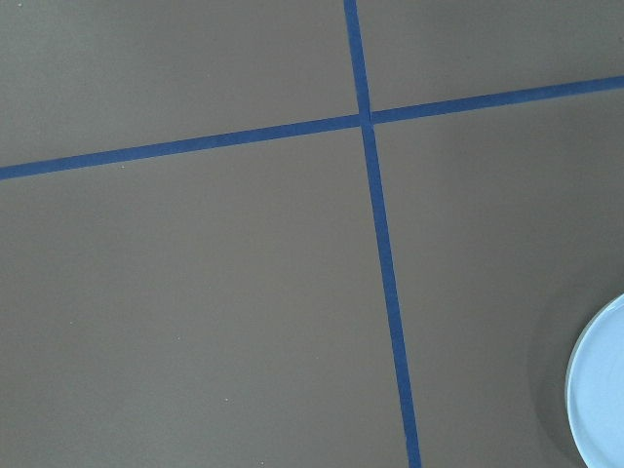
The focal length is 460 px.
Question: i need the depth for point 142,66
Measure in inches.
Answer: 15.0 inches

Question: More than 20 inches between the camera and point 437,408? True or false?
Answer: false

Question: What's the depth of point 412,235 in this frame in inches?
Answer: 14.6 inches

Question: Guess how far point 581,247 is from the lens. Measure in inches.
Answer: 14.4 inches

Question: Tell me the distance between the camera and point 485,46. Measure in inches.
Answer: 14.6 inches

Question: In this picture, how far from the camera is point 328,423 in inches?
Answer: 14.6 inches

